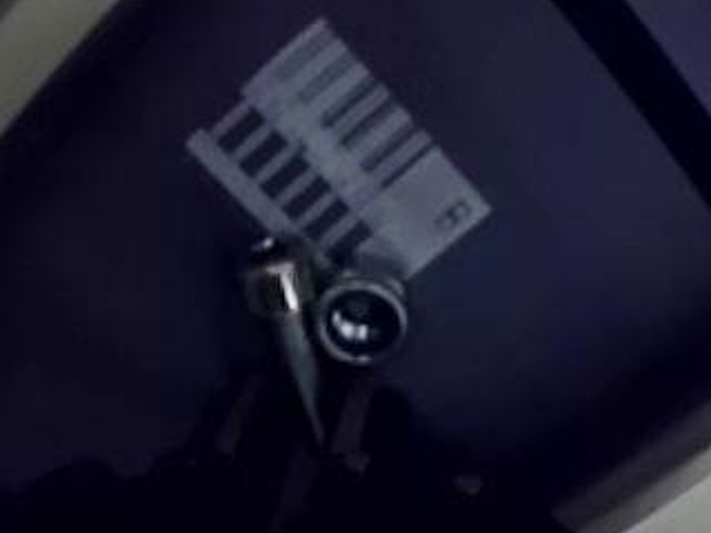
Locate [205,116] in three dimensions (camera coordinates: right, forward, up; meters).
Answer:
(-0.029, 0.160, 0.029)

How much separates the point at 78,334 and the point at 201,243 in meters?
0.037

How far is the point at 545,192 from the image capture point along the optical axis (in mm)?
162

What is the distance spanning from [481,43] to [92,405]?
11.5cm

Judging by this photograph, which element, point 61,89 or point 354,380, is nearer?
point 61,89

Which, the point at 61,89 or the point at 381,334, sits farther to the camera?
the point at 381,334

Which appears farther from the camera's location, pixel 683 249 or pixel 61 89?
pixel 683 249

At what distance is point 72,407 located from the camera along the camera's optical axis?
0.615 feet

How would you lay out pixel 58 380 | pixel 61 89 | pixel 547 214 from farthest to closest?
pixel 58 380 → pixel 547 214 → pixel 61 89

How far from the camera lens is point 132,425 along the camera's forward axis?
18.9 cm

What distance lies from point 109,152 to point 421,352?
76mm

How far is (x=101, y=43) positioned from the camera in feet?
0.461

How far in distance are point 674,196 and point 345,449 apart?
0.266 ft

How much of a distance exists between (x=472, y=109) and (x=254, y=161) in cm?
4.2

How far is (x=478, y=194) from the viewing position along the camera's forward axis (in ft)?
0.535

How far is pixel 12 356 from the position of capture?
183 millimetres

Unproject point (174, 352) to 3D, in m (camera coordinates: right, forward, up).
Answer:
(-0.039, 0.180, -0.018)

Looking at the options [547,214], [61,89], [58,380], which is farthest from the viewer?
[58,380]

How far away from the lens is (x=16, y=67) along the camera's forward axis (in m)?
0.164

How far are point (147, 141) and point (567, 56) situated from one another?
8.2 centimetres

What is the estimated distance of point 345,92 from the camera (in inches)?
6.17

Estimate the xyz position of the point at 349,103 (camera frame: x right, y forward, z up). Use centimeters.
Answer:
(-0.1, 15.7, 3.0)

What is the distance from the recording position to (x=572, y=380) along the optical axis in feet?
0.583
